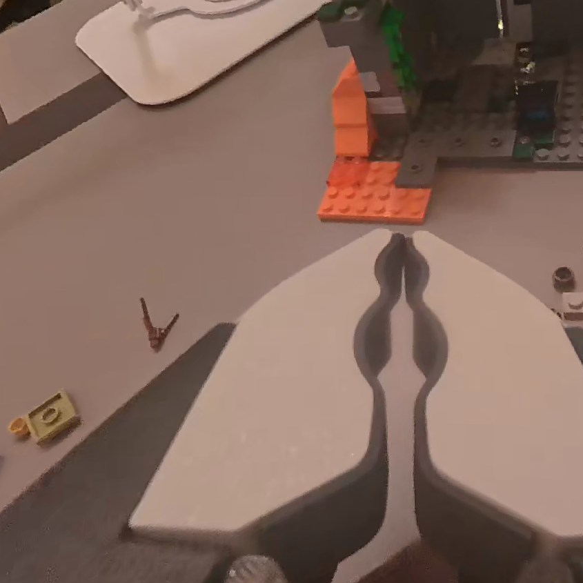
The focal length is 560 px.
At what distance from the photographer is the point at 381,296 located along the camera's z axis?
10.1 centimetres

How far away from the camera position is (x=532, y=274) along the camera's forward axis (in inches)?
7.43

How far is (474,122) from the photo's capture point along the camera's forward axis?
236mm

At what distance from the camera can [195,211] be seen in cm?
28.2

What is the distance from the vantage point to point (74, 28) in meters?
0.462

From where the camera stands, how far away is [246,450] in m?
0.076

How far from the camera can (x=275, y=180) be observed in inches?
10.76

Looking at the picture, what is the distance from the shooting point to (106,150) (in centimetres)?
34.2

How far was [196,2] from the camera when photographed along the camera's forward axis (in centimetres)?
39.8
